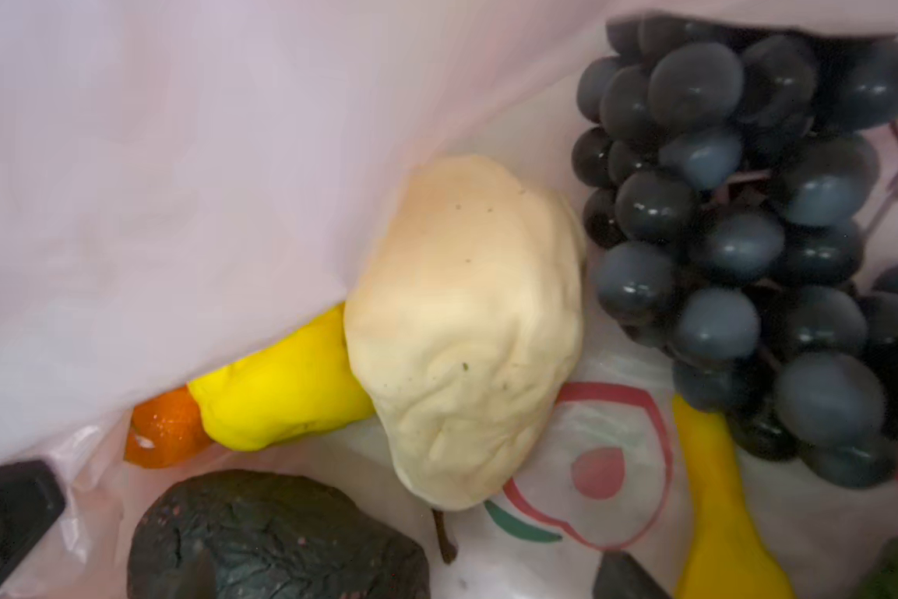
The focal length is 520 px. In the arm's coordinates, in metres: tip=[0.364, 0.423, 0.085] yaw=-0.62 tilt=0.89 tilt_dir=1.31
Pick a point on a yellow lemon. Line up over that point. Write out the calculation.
Yellow lemon: pixel (283, 394)
Spot straight below the gripper: (499, 542)
Gap right in the picture ≈ -0.048 m
Gap up in the picture ≈ 0.036 m
Picture right, in the arm's axes = (cos(yaw), sin(yaw)) = (cos(-0.62), sin(-0.62)) = (0.814, -0.581)
Picture up, in the arm's axes = (-sin(yaw), cos(yaw)) = (0.581, 0.814)
Move = gap right × picture right + gap up × picture up = -0.048 × (0.814, -0.581) + 0.036 × (0.581, 0.814) = (-0.018, 0.057) m
New position = tip + move = (0.364, 0.423) + (-0.018, 0.057) = (0.346, 0.480) m
Distance to move = √((-0.018)² + 0.057²) = 0.060 m
Lined up before moving (within 0.02 m)? 0.060 ≥ 0.02, so no
